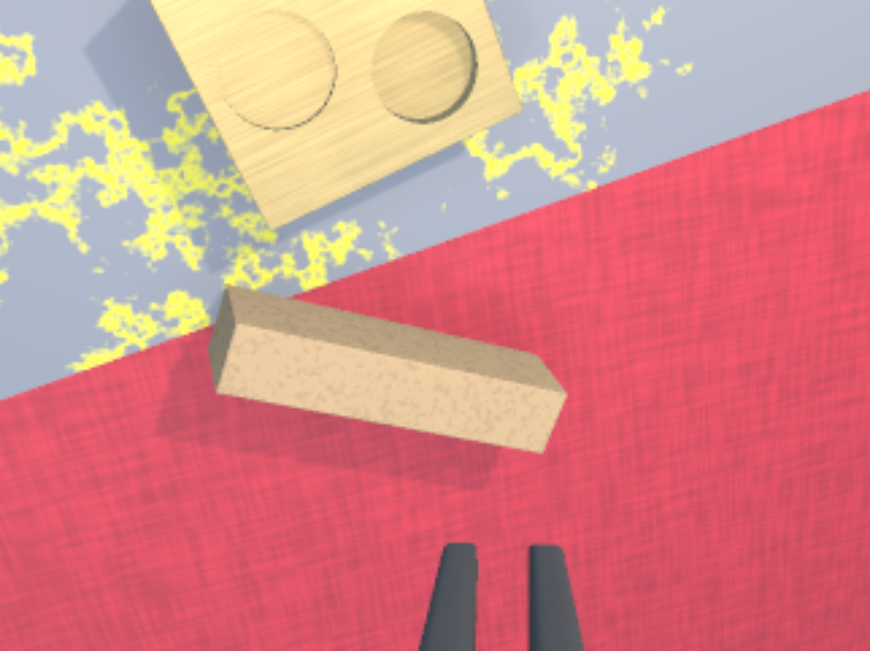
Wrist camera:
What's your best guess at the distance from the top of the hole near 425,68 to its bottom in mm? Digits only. 8
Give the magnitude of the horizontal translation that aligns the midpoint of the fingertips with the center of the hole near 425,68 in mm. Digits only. 65
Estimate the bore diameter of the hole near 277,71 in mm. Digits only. 43
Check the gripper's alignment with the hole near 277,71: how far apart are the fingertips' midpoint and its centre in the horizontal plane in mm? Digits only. 11
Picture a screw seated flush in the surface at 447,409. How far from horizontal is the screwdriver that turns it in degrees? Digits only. 90
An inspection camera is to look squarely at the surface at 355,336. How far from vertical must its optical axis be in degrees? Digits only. 89
